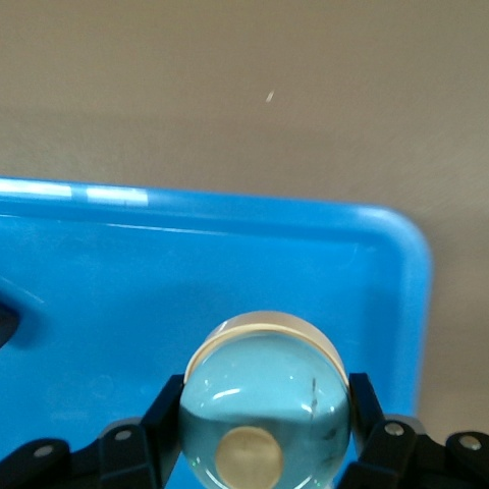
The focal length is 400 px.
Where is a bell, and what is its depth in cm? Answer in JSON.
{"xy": [264, 403], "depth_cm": 11.8}
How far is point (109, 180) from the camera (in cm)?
24.8
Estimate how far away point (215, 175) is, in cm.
24.5
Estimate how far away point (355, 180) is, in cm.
24.3
